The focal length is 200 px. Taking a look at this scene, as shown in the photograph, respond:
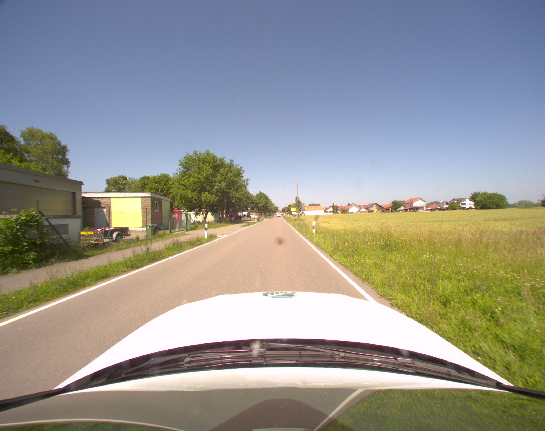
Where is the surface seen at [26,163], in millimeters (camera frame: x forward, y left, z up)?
(34869, 42652, 8498)

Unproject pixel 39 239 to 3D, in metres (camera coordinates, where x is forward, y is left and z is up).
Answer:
(6.72, 7.82, -0.83)

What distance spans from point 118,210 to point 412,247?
24.0 metres

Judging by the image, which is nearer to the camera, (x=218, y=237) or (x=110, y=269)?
(x=110, y=269)

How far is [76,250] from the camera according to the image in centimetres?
800

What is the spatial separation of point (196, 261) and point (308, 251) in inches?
170

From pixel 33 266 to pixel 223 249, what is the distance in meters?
5.98

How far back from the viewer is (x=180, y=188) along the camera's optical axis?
1548 inches

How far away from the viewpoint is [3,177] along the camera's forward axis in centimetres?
1210

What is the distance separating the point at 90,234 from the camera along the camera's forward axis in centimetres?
1024

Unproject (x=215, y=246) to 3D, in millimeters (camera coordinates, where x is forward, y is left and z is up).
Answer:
(10300, 3075, -1618)

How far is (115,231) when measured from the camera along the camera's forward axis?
11416 millimetres

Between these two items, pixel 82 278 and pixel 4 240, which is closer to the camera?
pixel 82 278

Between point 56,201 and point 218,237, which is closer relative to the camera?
point 218,237

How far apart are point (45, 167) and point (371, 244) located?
53707mm

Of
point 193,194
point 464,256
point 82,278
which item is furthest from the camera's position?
point 193,194

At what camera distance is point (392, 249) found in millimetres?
6903

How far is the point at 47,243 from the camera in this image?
7.08m

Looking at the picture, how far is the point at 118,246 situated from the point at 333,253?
10230mm

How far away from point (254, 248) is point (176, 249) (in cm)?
346

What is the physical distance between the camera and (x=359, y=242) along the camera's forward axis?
799cm

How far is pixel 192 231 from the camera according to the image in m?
20.7

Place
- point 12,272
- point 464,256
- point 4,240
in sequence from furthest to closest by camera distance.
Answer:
point 4,240, point 12,272, point 464,256
